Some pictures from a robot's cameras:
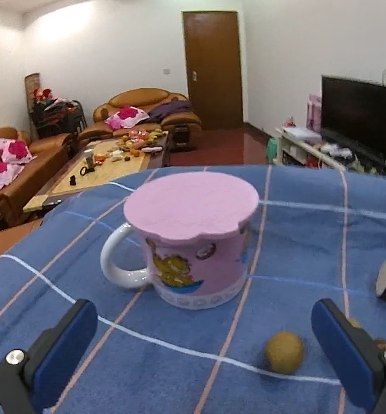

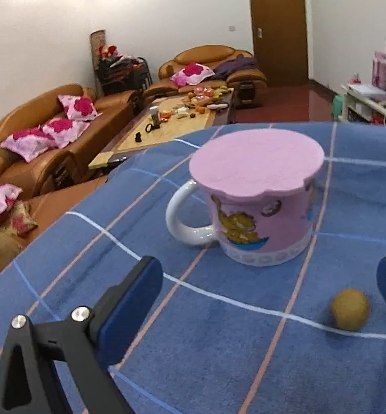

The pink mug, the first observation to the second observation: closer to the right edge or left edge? right edge
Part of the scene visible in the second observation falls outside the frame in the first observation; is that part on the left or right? left
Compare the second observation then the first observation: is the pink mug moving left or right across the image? left
